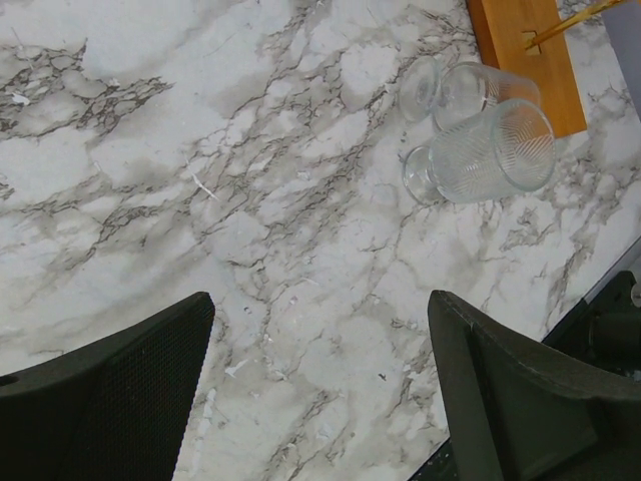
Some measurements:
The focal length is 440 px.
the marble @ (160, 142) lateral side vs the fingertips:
left
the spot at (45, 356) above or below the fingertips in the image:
below
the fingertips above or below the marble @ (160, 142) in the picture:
below
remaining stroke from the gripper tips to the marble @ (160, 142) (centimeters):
17.0
